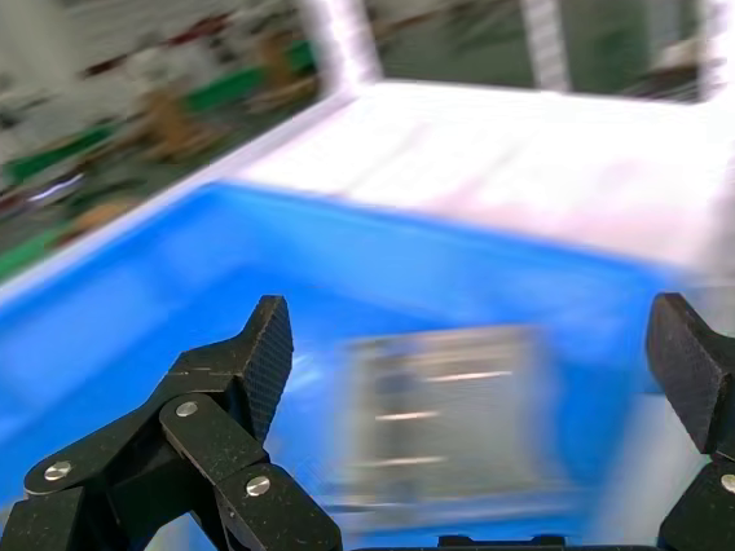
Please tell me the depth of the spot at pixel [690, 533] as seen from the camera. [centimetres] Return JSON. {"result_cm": 7.2}
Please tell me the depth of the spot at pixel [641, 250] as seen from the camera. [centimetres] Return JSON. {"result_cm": 39.7}
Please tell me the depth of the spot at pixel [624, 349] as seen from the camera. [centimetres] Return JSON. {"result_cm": 31.0}
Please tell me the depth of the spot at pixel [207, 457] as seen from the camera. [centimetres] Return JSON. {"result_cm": 9.8}
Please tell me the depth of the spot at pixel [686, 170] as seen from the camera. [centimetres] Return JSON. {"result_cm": 46.1}
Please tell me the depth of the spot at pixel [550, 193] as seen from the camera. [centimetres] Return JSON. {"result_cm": 49.6}
